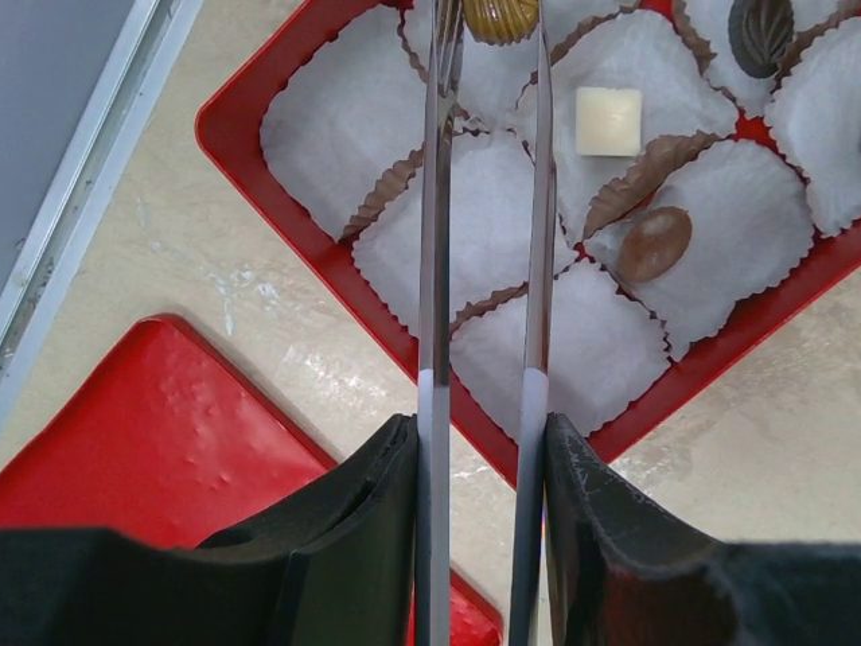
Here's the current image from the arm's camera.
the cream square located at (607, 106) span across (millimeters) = 27
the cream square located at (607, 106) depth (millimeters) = 238
